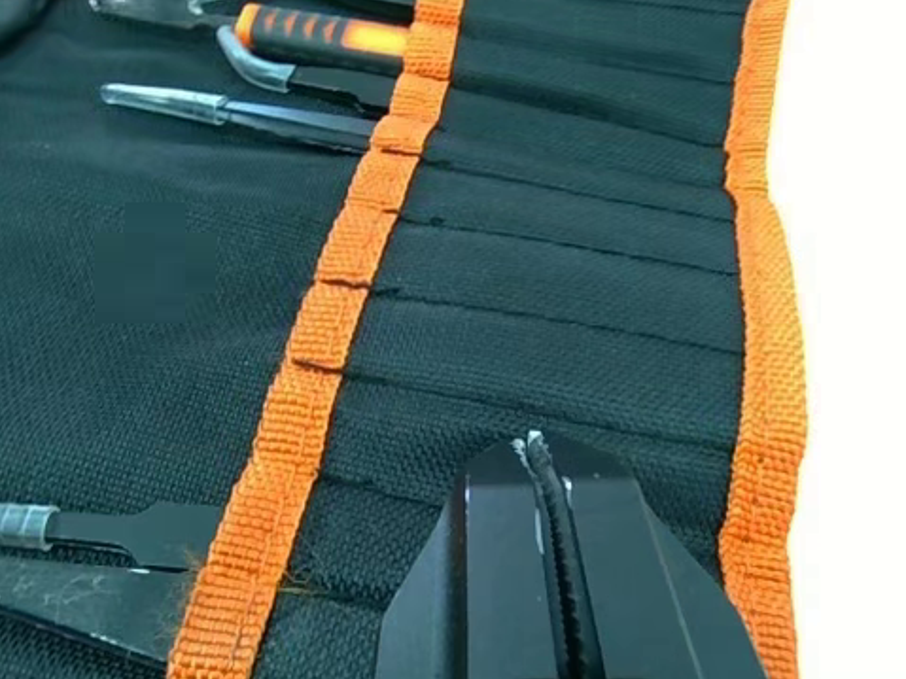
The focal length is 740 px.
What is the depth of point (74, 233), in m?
0.131
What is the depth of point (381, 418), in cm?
10.8
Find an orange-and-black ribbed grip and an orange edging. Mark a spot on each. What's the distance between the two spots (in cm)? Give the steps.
Orange-and-black ribbed grip: pixel (282, 34), depth ~ 16.2 cm
Orange edging: pixel (770, 441), depth ~ 10.6 cm
Gap across the image ~ 12.1 cm
Depth gap = 16.2 - 10.6 = 5.6 cm
Total distance = sqrt(gap across the image**2 + depth gap**2) = sqrt(12.1**2 + 5.6**2) = 13.3 cm
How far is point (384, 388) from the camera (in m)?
0.111
